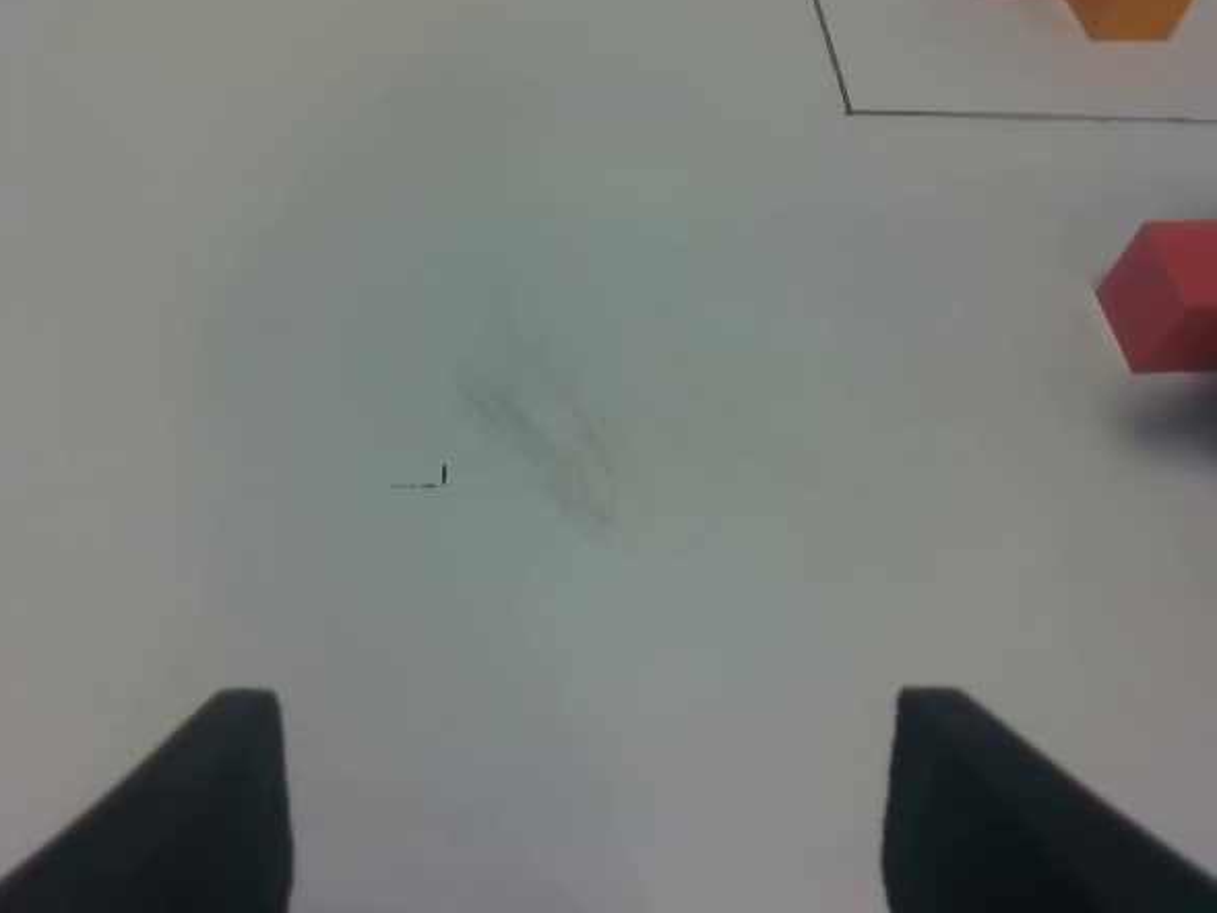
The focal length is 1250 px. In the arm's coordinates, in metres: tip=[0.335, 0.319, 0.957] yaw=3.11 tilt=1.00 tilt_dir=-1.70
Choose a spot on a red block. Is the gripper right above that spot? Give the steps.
Red block: at (1160, 292)
Going straight down, the gripper lands: below the picture
Error right in the picture: about 0.250 m
Error up in the picture: about 0.251 m
Picture right, in the arm's axes = (cos(yaw), sin(yaw)) = (cos(3.11), sin(3.11)) = (-1.000, 0.032)
Picture up, in the arm's axes = (-sin(yaw), cos(yaw)) = (-0.032, -1.000)
Move = error right * picture right + error up * picture up = 0.250 * (-1.000, 0.032) + 0.251 * (-0.032, -1.000) = (-0.258, -0.243) m
Target = tip + move = (0.335, 0.319) + (-0.258, -0.243) = (0.077, 0.076) m
Length of the move = sqrt((-0.258)^2 + (-0.243)^2) = 0.354 m
Lined up (within 0.02 m)? 0.354 >= 0.02, so no
